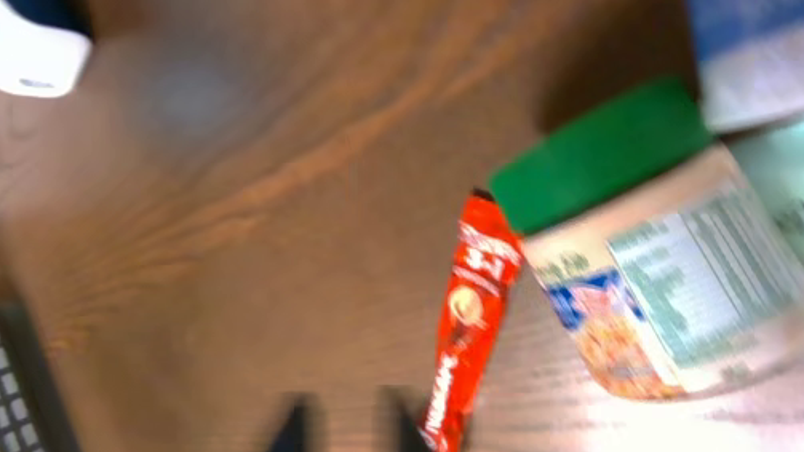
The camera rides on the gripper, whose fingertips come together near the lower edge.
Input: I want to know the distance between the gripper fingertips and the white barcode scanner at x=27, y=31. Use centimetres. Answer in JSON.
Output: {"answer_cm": 41.6}
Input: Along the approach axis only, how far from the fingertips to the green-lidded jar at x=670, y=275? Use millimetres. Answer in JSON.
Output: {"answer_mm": 50}
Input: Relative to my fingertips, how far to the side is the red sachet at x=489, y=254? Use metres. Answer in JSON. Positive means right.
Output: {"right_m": 0.067}
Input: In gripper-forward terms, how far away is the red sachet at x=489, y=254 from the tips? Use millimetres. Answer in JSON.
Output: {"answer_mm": 140}
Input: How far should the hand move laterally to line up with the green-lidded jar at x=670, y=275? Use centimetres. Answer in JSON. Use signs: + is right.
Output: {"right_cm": 8.7}
